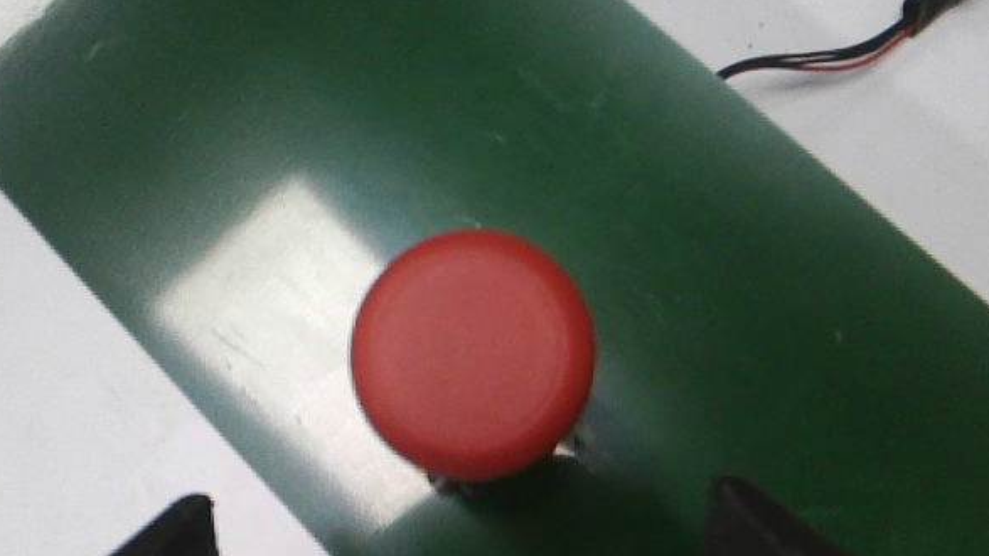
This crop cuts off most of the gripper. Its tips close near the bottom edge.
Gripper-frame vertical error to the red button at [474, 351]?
2.6 centimetres up
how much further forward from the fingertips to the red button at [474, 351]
approx. 1.0 centimetres
